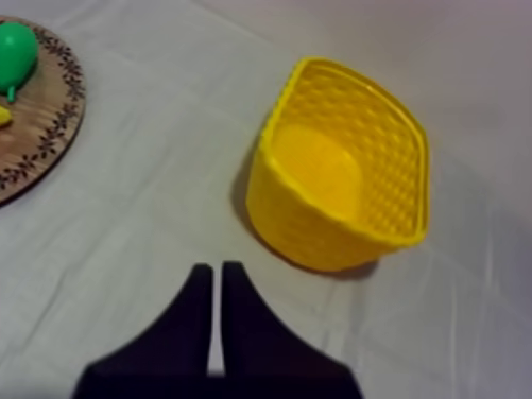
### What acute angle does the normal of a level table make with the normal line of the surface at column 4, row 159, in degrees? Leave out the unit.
12

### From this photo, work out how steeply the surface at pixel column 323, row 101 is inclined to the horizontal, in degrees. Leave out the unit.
84

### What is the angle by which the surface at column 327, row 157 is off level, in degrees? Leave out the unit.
3

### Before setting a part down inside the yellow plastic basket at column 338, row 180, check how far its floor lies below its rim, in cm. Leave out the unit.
10

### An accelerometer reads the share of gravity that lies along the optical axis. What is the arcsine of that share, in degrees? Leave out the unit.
51

